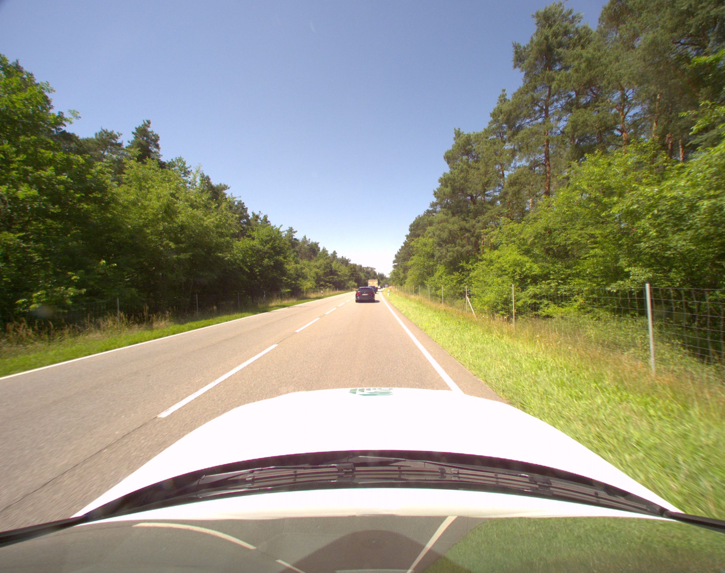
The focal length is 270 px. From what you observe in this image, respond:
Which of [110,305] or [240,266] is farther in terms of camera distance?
[240,266]

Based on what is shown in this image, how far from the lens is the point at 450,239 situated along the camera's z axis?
30.0 metres

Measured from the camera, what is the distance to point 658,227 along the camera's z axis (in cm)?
645

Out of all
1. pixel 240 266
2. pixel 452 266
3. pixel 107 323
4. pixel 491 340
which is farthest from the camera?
pixel 452 266

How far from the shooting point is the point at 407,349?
6408mm

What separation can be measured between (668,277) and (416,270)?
3220 centimetres

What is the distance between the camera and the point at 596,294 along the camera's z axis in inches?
470

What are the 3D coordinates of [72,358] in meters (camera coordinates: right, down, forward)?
(-6.79, 1.67, 6.25)

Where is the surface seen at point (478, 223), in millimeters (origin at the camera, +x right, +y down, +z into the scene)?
(10926, -5977, 26778)

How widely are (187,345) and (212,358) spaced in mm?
2099

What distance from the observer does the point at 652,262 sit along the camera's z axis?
9.67 metres

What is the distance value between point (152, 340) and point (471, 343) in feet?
30.2

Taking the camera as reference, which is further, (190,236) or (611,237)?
(190,236)

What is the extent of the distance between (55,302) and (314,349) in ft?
34.7

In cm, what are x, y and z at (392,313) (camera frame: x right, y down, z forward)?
(134, 156, 1490)

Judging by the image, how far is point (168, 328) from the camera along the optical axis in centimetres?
1050

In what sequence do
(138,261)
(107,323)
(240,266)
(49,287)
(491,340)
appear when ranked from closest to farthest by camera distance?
(491,340)
(49,287)
(107,323)
(138,261)
(240,266)

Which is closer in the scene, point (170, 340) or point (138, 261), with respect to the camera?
point (170, 340)

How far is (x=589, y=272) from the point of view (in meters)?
13.3

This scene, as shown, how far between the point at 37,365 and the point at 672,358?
14.1m

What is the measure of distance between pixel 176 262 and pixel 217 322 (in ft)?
18.4

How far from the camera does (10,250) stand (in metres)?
9.01

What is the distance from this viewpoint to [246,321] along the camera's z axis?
498 inches
